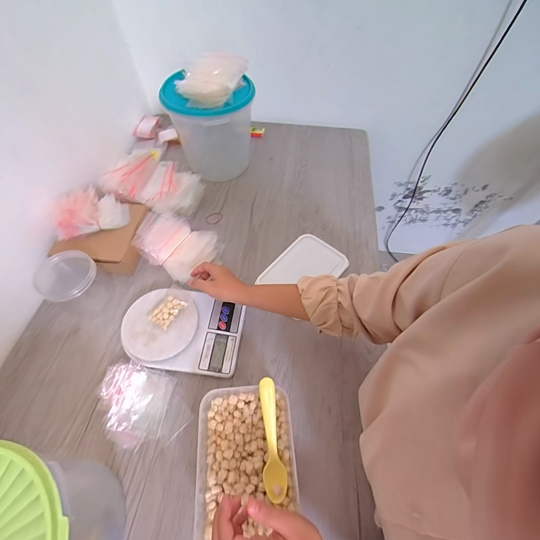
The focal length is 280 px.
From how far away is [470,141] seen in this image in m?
0.98

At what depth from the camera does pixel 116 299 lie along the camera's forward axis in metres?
0.58

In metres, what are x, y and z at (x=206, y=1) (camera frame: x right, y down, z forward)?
(-0.132, -0.558, 0.584)

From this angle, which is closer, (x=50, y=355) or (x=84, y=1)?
(x=50, y=355)

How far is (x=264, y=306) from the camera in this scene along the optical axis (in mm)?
468

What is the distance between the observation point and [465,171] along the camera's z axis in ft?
3.33

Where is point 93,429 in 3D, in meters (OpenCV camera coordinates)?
(-0.279, 0.253, 0.445)

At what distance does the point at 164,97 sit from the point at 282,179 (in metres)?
0.32

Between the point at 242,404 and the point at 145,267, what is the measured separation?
0.36 m

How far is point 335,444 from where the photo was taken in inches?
17.19

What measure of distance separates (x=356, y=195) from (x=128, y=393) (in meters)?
0.65

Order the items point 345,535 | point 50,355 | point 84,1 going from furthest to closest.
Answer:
point 84,1
point 50,355
point 345,535

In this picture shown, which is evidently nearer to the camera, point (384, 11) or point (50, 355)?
point (384, 11)

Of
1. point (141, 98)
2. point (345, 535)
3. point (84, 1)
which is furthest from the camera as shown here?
point (141, 98)

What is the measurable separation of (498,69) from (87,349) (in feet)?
3.81

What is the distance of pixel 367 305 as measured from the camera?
35.5cm

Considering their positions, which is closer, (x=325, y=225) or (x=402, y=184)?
(x=325, y=225)

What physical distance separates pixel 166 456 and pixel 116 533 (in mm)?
102

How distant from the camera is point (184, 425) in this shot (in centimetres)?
45.5

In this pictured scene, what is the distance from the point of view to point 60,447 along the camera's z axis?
42.4cm

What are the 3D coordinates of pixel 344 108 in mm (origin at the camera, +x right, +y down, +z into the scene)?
(213, -463, 807)

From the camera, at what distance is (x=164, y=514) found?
388mm

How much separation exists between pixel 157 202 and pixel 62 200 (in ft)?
0.56
